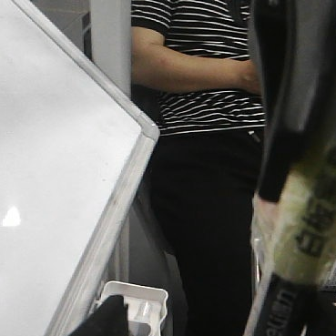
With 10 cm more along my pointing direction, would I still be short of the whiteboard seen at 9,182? yes
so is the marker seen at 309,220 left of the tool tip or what no
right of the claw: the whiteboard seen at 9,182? no
